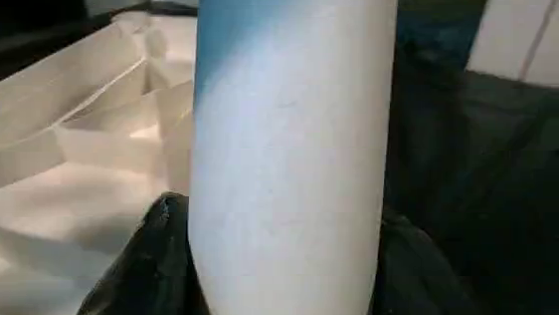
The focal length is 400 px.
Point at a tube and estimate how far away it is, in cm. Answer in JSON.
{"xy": [296, 21], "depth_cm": 6.6}
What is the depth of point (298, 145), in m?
0.067
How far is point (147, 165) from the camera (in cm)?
30.2
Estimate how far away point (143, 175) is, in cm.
30.6
